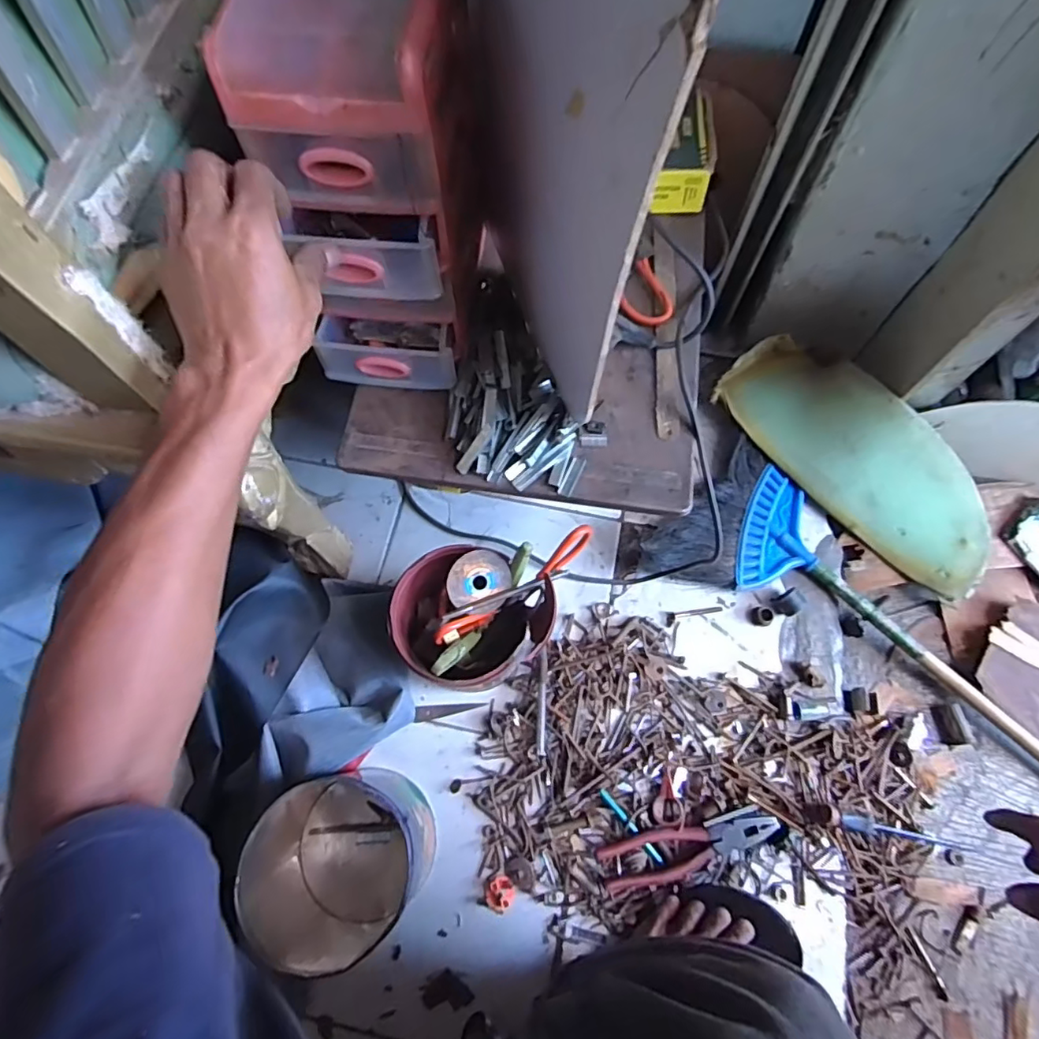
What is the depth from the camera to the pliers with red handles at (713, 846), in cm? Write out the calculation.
Edges: (603, 883), (785, 827)
True size parallel to the image plane ≈ 20.4 cm
Apparent size = √((785 - 603)² + (883 - 827)²) = 190 px
Focal length ≈ 570 px
Depth = focal length × true size / apparent size = 570 × 20.4 / 190 = 61.2 cm
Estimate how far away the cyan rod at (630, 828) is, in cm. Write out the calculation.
Edges: (601, 790), (663, 864)
True size parallel to the image plane ≈ 10.6 cm
Apparent size = √((663 - 601)² + (864 - 790)²) = 97 px
Depth = focal length × true size / apparent size = 570 × 10.6 / 97 = 62.3 cm
